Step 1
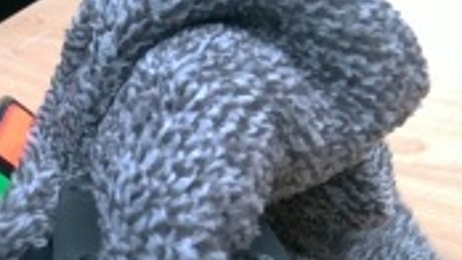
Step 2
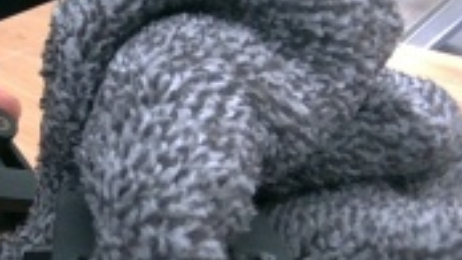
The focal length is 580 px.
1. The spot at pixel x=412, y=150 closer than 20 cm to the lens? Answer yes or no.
yes
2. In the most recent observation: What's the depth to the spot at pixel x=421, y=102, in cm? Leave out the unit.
9.5
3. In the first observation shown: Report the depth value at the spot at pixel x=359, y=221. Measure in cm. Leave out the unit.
10.8
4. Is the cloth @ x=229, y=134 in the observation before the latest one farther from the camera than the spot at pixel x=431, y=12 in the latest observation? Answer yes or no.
no
